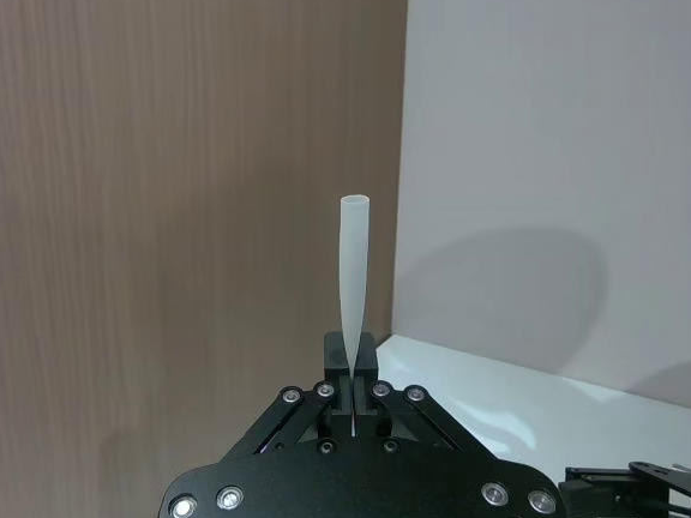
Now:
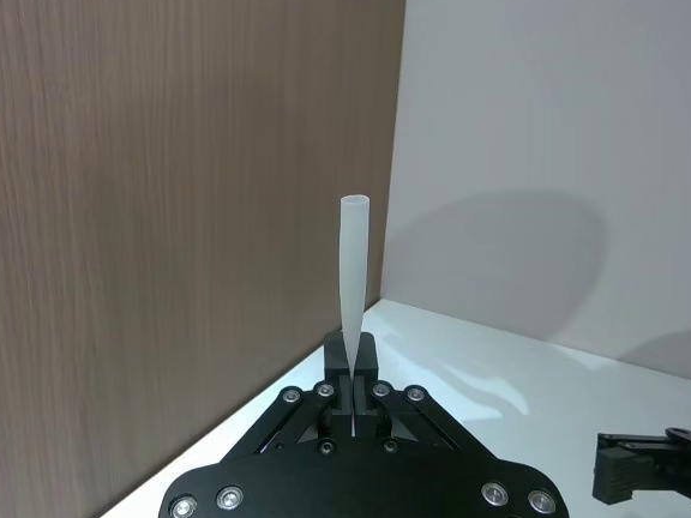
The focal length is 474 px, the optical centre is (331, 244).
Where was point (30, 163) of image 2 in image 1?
[74, 236]
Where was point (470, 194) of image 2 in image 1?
[474, 233]
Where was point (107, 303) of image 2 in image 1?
[137, 353]
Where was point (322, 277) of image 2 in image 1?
[333, 318]
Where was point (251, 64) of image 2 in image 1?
[261, 131]
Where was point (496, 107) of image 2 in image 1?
[493, 151]
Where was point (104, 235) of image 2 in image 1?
[135, 293]
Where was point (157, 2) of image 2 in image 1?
[179, 90]
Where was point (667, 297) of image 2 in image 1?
[669, 329]
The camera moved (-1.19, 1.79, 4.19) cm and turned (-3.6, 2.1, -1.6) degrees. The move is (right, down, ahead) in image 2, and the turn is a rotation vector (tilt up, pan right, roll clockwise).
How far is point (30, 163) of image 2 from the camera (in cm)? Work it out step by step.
In image 1: (74, 236)
Lens distortion: small
With the camera's turn undone = (74, 236) rotated by (3.6, -2.1, 1.6) degrees = (51, 198)
Disparity in y = 198 - 163 = 35 px
Pixels from centre = 198 - 244 = -46 px
Depth = (focal length * move down - pixels from centre * move ahead) / disparity = (474 * 1.79 - (-46) * 4.19) / 35 = (848.46 - (-192.74)) / 35 = 1041.2 / 35 = 29.7 cm
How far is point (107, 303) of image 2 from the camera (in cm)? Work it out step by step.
In image 1: (137, 353)
Lens distortion: small
With the camera's turn undone = (137, 353) rotated by (3.6, -2.1, 1.6) degrees = (116, 318)
Disparity in y = 318 - 303 = 15 px
Pixels from centre = 318 - 244 = 74 px
Depth = (focal length * move down - pixels from centre * move ahead) / disparity = (474 * 1.79 - 74 * 4.19) / 15 = (848.46 - 310.06) / 15 = 538.4 / 15 = 35.9 cm
